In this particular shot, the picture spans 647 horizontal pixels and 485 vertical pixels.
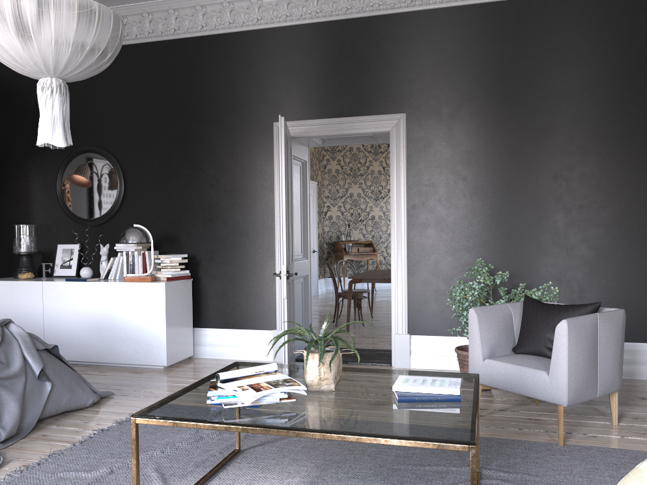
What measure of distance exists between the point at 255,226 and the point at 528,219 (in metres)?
2.76

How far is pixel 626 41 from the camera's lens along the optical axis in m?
5.20

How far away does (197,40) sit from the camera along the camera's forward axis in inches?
250

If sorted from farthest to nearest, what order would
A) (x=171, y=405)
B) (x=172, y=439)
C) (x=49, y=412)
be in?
(x=49, y=412)
(x=172, y=439)
(x=171, y=405)

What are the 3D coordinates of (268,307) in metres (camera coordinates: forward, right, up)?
(6.17, -0.59, -0.70)

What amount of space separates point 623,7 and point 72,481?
5.69m

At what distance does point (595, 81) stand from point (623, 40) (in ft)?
1.38

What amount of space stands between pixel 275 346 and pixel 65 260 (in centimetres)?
276

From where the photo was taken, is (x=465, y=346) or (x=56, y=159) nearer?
(x=465, y=346)

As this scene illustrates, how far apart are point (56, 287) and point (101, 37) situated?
3.71 meters

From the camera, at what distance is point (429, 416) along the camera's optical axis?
241 cm

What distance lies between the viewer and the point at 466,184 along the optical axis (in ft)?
18.4

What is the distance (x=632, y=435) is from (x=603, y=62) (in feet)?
10.8

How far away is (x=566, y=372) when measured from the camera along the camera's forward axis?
3518mm

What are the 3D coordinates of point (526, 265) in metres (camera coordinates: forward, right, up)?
(5.46, 1.92, -0.22)

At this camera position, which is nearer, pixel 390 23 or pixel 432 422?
pixel 432 422

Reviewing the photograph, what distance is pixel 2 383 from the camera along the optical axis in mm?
3900

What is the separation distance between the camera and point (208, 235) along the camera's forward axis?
6.35 m

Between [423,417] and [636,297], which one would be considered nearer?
[423,417]

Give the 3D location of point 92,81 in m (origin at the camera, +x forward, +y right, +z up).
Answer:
(6.71, -2.66, 1.86)

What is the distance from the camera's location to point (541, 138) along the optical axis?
541 cm

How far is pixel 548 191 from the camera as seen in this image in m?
5.39

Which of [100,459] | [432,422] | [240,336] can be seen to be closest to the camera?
[432,422]
